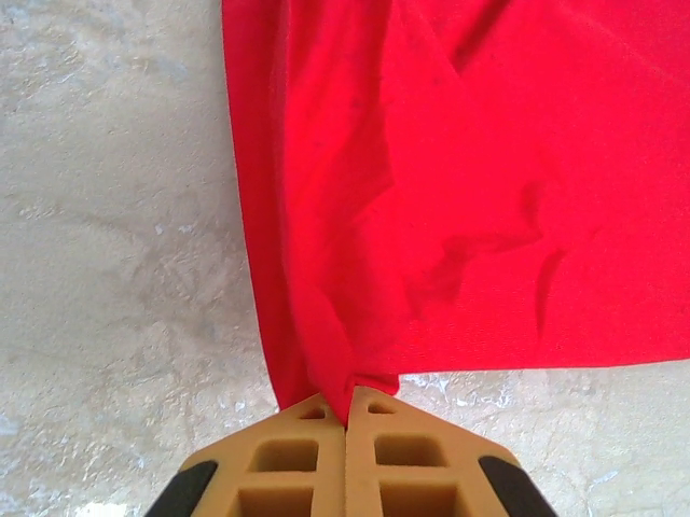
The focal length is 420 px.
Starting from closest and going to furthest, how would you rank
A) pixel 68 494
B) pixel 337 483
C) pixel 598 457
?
pixel 337 483
pixel 68 494
pixel 598 457

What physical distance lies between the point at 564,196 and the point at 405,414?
0.157 meters

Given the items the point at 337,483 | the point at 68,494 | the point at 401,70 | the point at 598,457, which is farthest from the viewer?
the point at 598,457

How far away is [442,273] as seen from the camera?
173 mm

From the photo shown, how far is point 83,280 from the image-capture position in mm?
147

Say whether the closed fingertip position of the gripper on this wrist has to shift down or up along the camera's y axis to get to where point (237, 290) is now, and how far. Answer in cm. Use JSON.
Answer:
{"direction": "up", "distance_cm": 2.1}

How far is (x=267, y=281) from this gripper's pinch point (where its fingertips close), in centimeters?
7.3

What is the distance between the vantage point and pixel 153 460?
5.79 inches

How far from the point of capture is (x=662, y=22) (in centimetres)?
22.1

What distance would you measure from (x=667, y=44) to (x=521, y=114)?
0.336 ft

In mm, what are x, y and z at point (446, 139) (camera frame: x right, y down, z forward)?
(46, -50, 180)

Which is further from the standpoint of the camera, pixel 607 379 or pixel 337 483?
pixel 607 379

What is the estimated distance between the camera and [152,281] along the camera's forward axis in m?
0.153

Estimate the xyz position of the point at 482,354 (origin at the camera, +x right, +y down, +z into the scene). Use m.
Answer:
(0.061, 0.042, 0.179)

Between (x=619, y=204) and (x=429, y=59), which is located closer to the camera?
(x=429, y=59)

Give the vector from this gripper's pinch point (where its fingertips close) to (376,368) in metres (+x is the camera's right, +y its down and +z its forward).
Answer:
(0.013, 0.010, 0.071)

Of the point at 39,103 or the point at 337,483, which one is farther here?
the point at 39,103

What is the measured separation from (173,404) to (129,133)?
3.99 inches

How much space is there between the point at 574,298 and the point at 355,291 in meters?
0.105

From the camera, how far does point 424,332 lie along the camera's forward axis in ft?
0.550

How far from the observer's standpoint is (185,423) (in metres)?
0.151

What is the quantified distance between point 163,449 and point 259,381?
1.58 inches

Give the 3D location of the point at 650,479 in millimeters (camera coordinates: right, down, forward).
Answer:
(153, 111, 205)

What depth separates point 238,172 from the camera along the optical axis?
16.2 centimetres

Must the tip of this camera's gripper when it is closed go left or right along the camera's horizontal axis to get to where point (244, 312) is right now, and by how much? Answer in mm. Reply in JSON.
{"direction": "left", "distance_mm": 38}

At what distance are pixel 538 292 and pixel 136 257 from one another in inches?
6.51

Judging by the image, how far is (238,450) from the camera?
0.067 m
